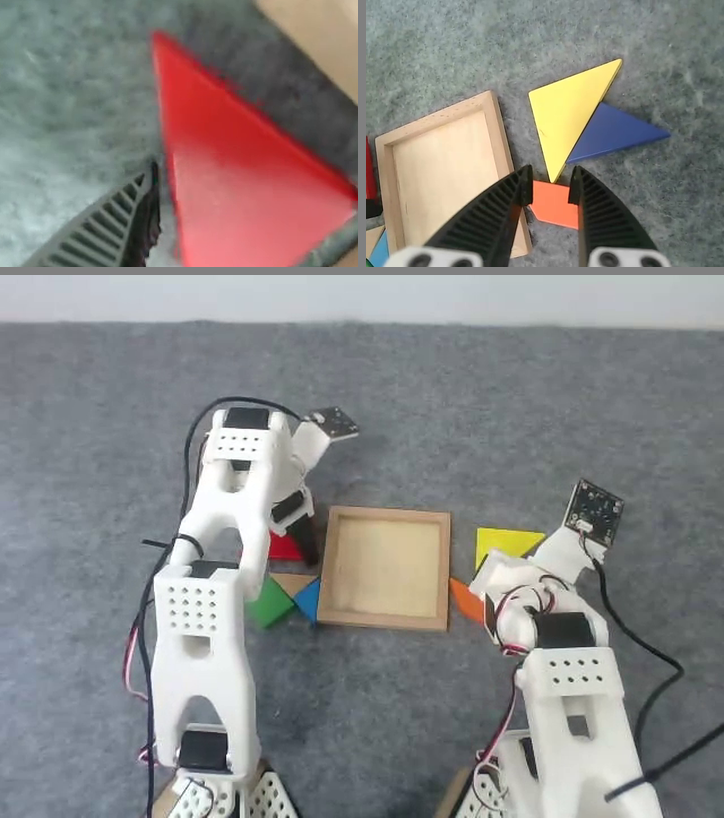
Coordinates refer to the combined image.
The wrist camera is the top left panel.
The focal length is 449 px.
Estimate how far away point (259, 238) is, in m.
0.119
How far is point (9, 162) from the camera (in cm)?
11.9
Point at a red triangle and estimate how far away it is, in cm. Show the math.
Pixel: (240, 202)
Endpoints: (169, 188), (328, 165)
Span in the image = √((328 − 169)² + (188 − 165)²) = 161 px
Actual span ≈ 4.0 cm
Depth = focal length × actual span / span in the image = 449 × 4.0 / 161 = 11.2 cm
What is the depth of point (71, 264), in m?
0.089
